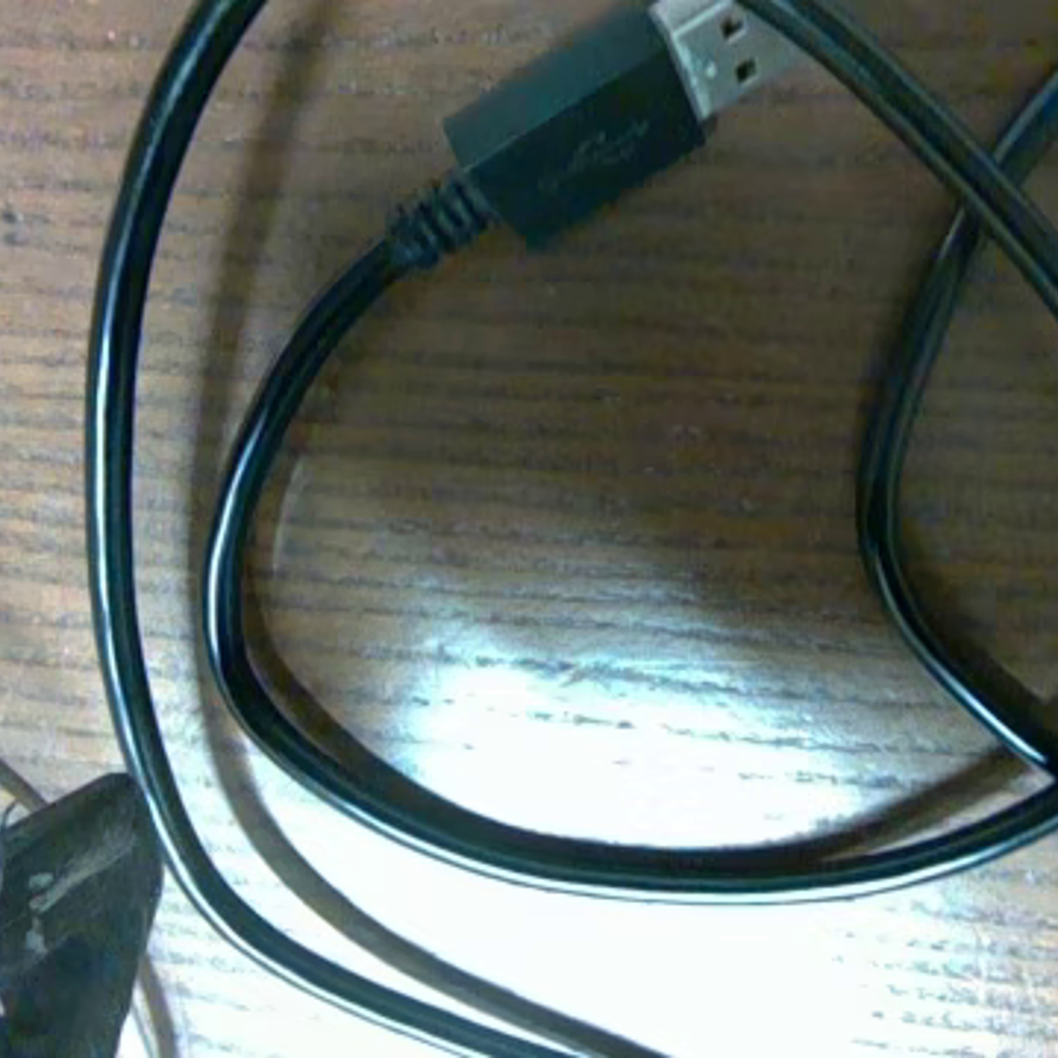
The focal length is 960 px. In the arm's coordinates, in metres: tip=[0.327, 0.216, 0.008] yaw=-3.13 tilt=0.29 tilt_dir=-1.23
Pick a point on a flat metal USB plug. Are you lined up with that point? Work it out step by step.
Flat metal USB plug: pixel (595, 119)
Where the gripper would land: (627, 790)
Offset right in the image ≈ -0.002 m
Offset up in the image ≈ 0.074 m
Image right, in the arm's axes = (cos(yaw), sin(yaw)) = (cos(-3.13), sin(-3.13)) = (-1.000, -0.012)
Image up, in the arm's axes = (-sin(yaw), cos(yaw)) = (0.012, -1.000)
Move = offset right × image right + offset up × image up = -0.002 × (-1.000, -0.012) + 0.074 × (0.012, -1.000) = (0.003, -0.074) m
New position = tip + move = (0.327, 0.216) + (0.003, -0.074) = (0.330, 0.142) m
Distance to move = √(0.003² + (-0.074)²) = 0.074 m
Lined up (within 0.02 m)? 0.074 ≥ 0.02, so no
